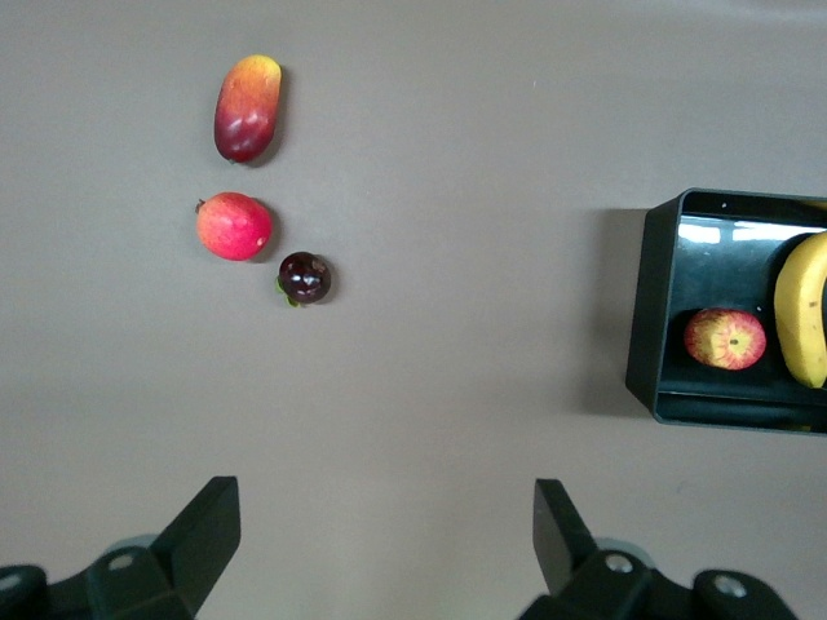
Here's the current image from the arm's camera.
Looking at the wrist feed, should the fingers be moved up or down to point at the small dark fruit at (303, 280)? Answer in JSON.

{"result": "up"}

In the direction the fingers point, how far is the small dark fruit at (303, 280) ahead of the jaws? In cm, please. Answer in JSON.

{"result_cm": 41.0}

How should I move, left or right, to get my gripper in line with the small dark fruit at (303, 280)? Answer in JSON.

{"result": "left"}

